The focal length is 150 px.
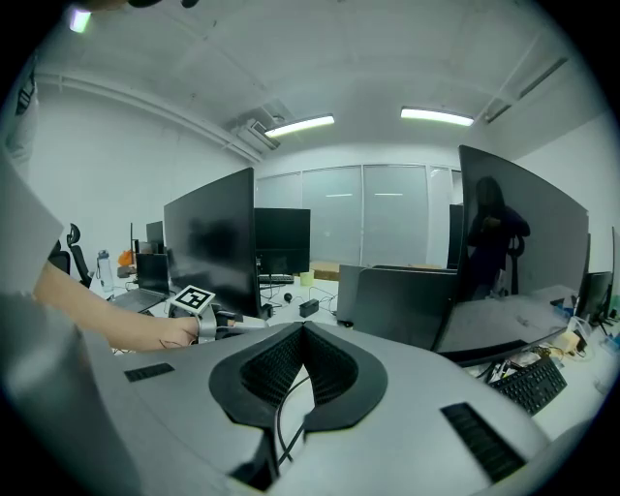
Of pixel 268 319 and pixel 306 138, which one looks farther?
pixel 306 138

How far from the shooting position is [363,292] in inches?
13.03

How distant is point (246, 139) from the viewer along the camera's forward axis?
97.24 inches

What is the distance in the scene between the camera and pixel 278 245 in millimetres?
813

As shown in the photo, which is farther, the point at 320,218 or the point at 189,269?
the point at 320,218

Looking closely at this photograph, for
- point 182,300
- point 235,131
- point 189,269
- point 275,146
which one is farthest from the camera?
point 275,146

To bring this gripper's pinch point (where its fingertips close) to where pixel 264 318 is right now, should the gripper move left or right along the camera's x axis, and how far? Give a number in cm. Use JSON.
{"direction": "left", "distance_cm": 15.6}

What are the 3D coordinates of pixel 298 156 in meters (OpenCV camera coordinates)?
(-0.203, -1.962, 2.807)

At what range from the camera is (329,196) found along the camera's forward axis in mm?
2687

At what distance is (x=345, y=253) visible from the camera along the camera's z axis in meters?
2.697

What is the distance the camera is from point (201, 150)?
2.031 meters

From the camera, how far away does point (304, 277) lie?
0.928 metres

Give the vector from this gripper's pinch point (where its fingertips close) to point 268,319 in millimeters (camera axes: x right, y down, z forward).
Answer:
(-147, 222, 422)

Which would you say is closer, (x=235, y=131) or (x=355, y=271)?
(x=355, y=271)

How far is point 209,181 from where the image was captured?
234.2 cm

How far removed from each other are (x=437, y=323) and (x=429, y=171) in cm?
295.8

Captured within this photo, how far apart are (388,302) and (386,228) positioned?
2.442 meters

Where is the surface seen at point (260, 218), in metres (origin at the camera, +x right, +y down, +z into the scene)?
(-0.267, -0.167, 0.776)

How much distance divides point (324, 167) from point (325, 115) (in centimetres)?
99.5

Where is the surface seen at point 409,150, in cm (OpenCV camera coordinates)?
(183.4, -178.6, 205.6)

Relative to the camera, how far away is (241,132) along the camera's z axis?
88.49 inches

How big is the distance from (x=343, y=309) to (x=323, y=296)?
26.1 cm

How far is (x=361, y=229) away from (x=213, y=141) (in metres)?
3.361

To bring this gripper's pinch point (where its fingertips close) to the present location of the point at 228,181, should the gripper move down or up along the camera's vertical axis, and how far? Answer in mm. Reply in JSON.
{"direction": "up", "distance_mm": 201}

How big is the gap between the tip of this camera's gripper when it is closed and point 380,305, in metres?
0.289

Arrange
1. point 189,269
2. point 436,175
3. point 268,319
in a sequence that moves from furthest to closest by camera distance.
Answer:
1. point 436,175
2. point 268,319
3. point 189,269

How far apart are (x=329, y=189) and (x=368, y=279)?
2.652m
